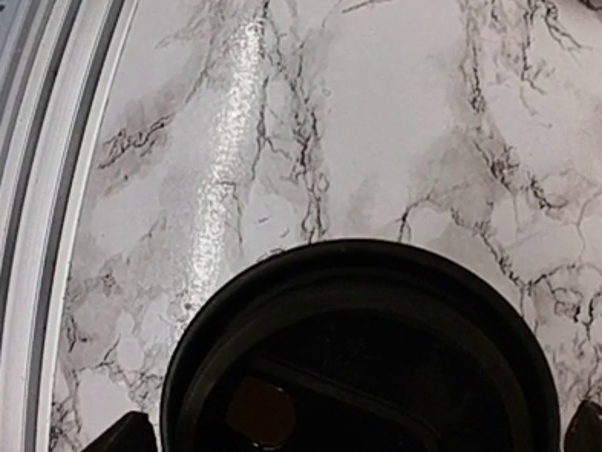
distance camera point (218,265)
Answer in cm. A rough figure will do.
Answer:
Approximately 23 centimeters
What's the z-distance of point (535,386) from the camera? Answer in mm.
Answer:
Approximately 94 millimeters
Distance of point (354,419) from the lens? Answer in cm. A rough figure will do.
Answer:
Approximately 9 centimeters
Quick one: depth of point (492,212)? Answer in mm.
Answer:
Approximately 212 millimeters
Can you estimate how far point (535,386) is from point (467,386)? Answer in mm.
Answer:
Approximately 16 millimeters
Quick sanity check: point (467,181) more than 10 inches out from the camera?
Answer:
No
